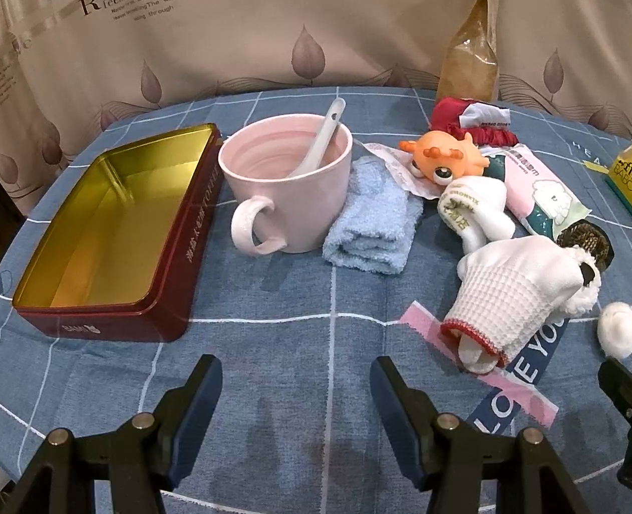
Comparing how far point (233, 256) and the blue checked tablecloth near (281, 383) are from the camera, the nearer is the blue checked tablecloth near (281, 383).
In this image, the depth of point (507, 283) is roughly 15.2 centimeters.
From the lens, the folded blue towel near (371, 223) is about 20.1 centimeters away.
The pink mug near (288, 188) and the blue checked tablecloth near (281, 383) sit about 11.6 centimeters from each other.
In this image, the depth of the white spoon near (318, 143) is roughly 22.7 centimeters.
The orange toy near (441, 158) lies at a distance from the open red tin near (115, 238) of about 32.0 centimeters.
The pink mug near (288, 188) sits 18.2 centimeters from the camera.
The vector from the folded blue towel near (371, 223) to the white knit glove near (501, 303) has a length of 9.8 centimeters.
